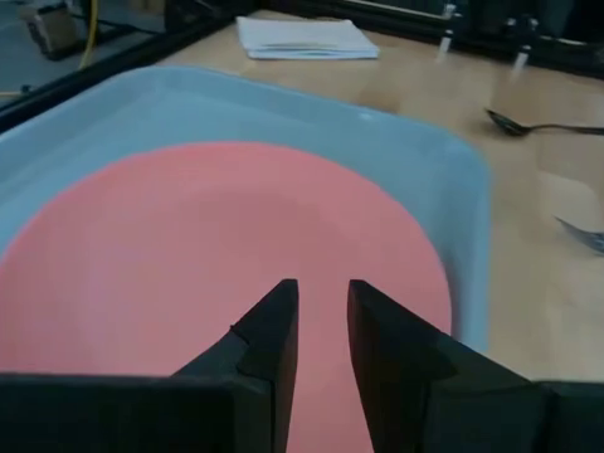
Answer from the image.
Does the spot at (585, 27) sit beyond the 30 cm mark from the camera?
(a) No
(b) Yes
(b) Yes
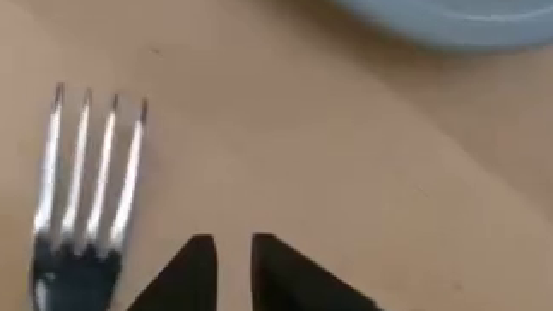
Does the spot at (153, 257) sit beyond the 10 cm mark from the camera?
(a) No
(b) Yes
(b) Yes
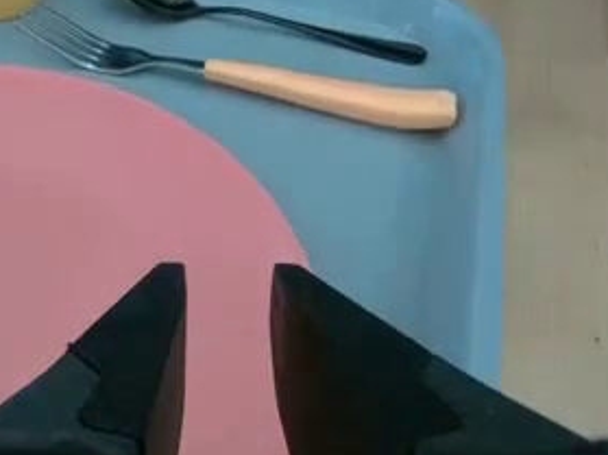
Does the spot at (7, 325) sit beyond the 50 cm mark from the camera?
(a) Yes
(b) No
(b) No
